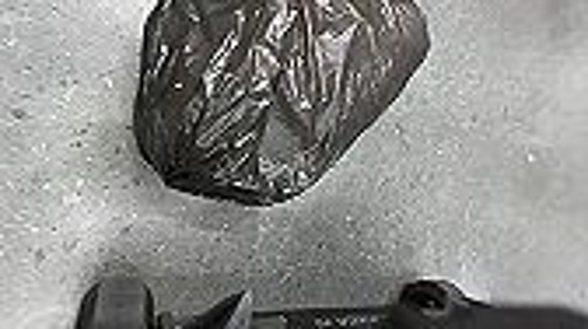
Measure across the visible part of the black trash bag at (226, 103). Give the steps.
Actual size ~ 29.7 cm
Edges: (138, 103), (390, 103)
Size in the image = 390 - 138 = 252 px
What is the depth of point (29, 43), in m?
0.381
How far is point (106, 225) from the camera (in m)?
0.432
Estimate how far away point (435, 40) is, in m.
0.708
